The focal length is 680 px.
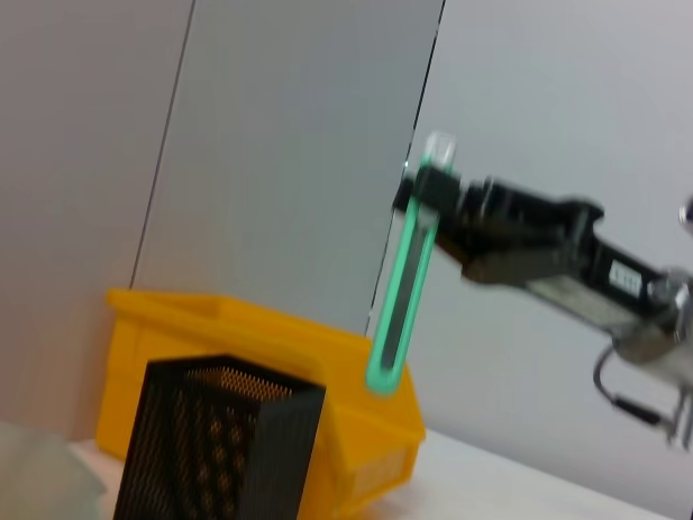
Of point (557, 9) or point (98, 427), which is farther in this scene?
point (557, 9)

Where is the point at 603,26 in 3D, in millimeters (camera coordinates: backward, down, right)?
(-776, -262, 288)

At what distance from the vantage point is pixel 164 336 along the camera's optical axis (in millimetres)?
473

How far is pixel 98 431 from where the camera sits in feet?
1.65

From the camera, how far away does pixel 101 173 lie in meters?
0.48

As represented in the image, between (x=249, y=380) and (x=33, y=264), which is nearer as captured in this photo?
(x=249, y=380)

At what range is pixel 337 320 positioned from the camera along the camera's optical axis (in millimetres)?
802

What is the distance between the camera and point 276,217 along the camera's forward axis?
66.3 cm

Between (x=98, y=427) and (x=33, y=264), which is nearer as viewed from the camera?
(x=33, y=264)

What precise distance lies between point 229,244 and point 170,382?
27.8cm

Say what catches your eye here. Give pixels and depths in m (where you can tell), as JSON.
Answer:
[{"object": "trash can", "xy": [273, 349], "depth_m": 0.428}, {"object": "art knife", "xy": [403, 294]}, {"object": "pen holder", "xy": [217, 450], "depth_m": 0.331}]

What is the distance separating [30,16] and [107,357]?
0.802 ft

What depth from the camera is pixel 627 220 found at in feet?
2.46

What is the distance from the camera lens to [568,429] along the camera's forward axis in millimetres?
760

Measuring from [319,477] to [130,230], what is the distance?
234 millimetres

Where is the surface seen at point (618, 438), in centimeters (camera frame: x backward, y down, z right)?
(-73.8, 19.1, 29.0)

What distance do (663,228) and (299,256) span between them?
0.39 metres

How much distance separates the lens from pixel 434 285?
83.6 cm
